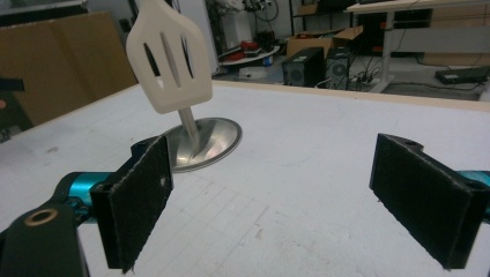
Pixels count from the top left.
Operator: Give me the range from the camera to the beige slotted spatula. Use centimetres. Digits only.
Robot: 28.8
